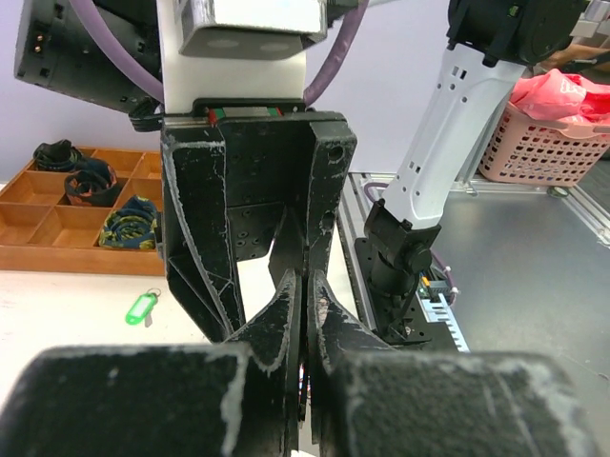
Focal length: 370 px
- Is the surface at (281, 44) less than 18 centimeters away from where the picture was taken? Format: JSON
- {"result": true}
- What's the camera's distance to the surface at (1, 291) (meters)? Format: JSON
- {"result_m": 0.485}
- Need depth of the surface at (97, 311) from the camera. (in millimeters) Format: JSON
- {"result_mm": 478}
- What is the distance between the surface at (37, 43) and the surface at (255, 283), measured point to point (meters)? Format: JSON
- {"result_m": 0.420}
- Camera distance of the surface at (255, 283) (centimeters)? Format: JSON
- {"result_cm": 54.5}
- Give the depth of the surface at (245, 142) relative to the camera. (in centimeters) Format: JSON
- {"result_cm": 15.3}
